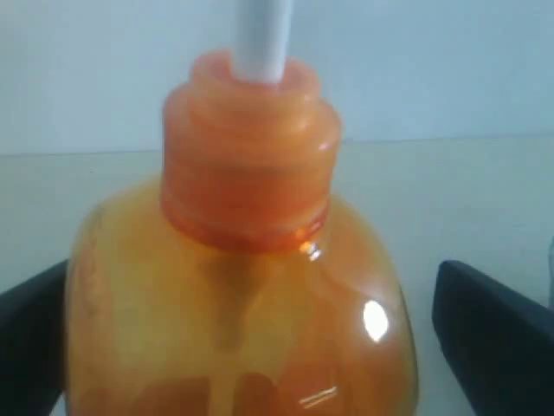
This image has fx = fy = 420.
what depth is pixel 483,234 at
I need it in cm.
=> 43.2 centimeters
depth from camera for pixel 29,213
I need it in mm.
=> 424 millimeters
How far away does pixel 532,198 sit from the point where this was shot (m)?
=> 0.489 meters
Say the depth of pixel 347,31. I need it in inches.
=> 18.7 inches
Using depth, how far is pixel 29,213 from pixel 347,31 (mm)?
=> 381 millimeters
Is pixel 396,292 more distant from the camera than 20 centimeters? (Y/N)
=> Y
